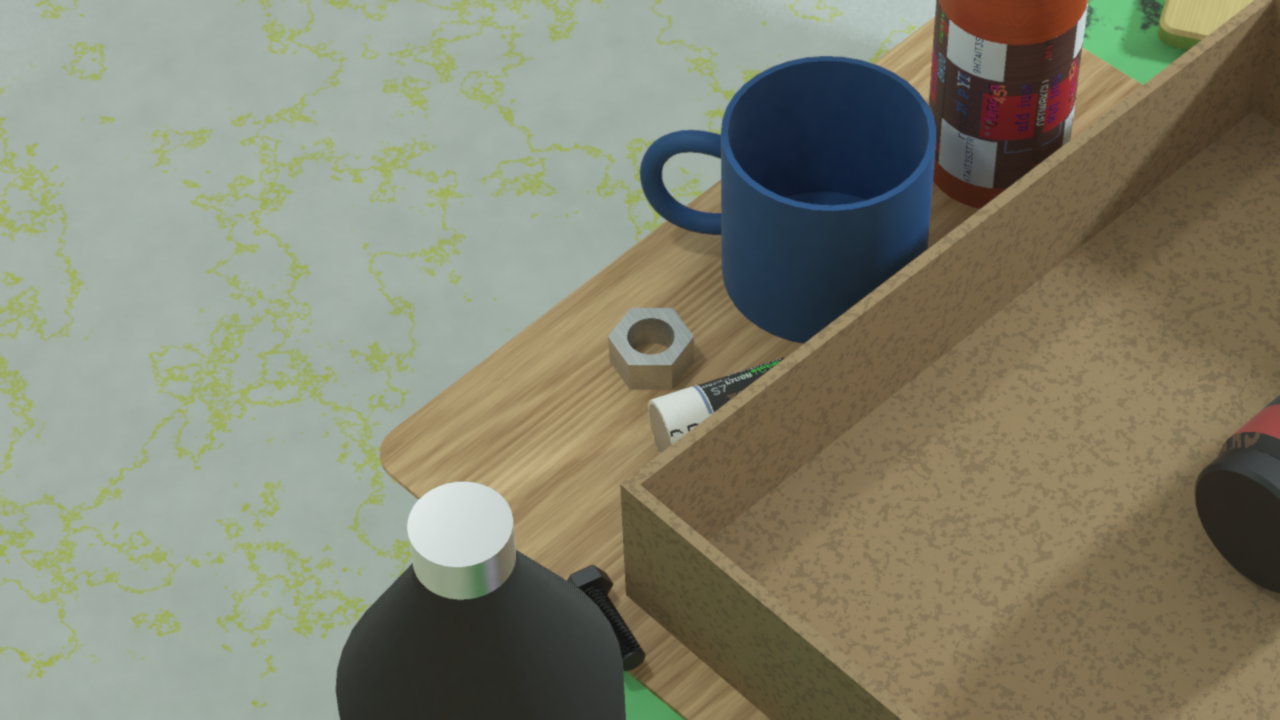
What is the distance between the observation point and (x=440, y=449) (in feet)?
4.006

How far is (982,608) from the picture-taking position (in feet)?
3.798

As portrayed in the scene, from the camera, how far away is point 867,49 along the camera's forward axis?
8.020ft

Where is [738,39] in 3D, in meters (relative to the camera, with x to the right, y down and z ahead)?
(0.085, -0.275, 2.457)

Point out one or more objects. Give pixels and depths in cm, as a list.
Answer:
- mug (815, 159): 128.8 cm

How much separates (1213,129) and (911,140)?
0.521 ft

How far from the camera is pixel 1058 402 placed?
122.5 centimetres

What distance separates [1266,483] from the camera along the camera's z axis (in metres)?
1.112

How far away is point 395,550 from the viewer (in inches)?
83.50

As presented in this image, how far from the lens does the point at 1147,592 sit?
1161 mm

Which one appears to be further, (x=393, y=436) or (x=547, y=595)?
(x=393, y=436)

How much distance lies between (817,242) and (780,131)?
8.6cm

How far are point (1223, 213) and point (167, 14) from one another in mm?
1401

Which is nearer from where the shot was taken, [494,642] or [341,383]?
[494,642]

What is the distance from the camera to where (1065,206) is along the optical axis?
1245mm

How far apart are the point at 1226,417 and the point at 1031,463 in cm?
8.8

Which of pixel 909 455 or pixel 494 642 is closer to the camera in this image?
pixel 494 642

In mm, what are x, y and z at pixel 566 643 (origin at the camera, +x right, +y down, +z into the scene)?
(-22, 84, 846)
